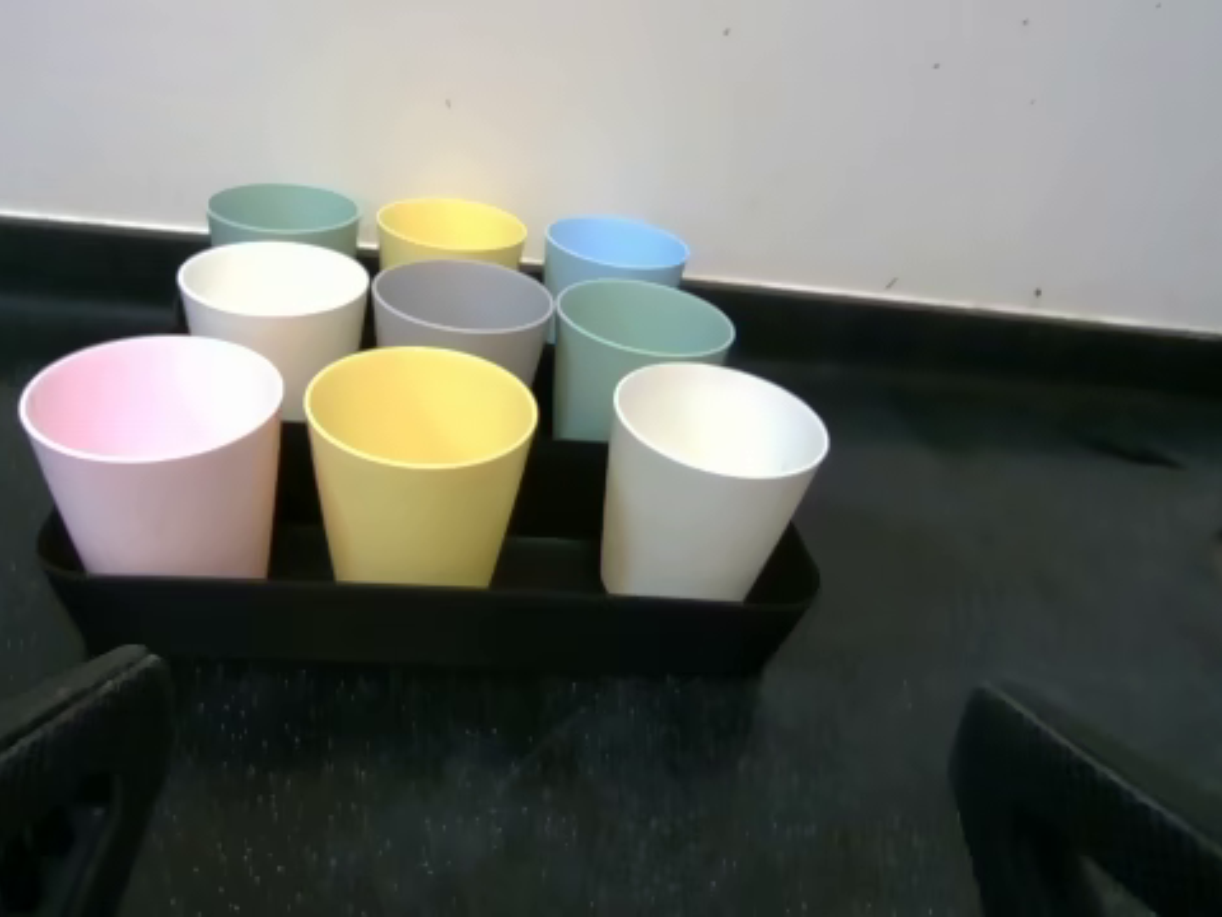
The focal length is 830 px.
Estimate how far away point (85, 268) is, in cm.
51.0
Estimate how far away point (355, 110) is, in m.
0.487
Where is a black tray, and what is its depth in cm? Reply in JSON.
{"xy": [546, 622], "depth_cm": 28.8}
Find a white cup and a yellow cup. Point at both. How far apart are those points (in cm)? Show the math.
White cup: at (721, 444), depth ≈ 33.0 cm
Yellow cup: at (421, 411), depth ≈ 31.8 cm
Offset across the image ≈ 11.9 cm
Depth offset = 33.0 − 31.8 = 1.2 cm
Total distance = √(offset across the image² + depth offset²) = √(11.9² + 1.2²) = 12.0 cm
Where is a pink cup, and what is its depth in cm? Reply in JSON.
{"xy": [148, 411], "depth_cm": 28.9}
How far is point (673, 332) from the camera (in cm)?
40.8
